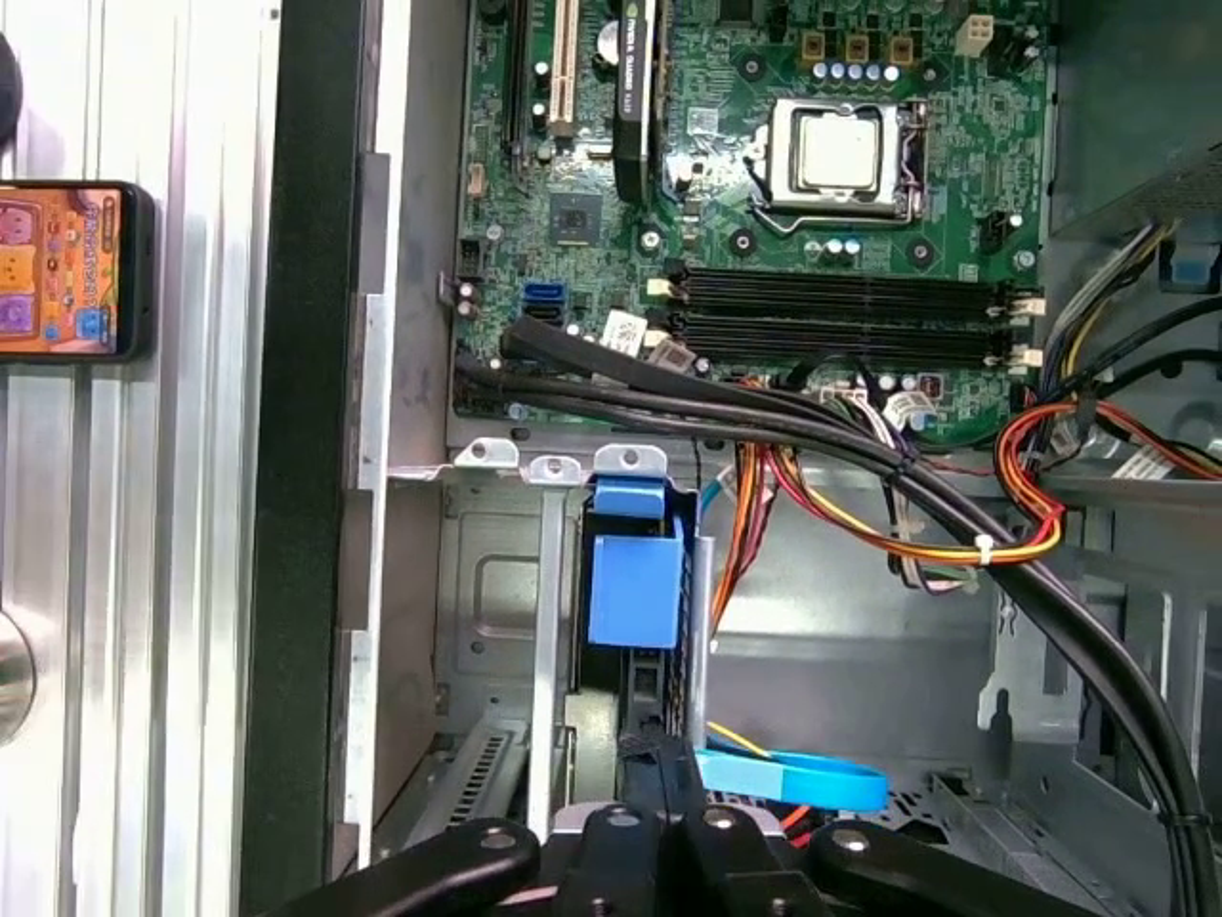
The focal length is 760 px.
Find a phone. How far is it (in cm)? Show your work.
Pixel: (73, 268)
Edges: (77, 182), (77, 360)
Span in pixels = 360 − 182 = 178 px
True span ≈ 7.8 cm
Distance = focal length × true span / span in pixels = 760 × 7.8 / 178 = 33.3 cm
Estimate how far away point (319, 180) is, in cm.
16.4
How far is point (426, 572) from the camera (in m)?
0.314
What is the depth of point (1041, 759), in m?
0.301
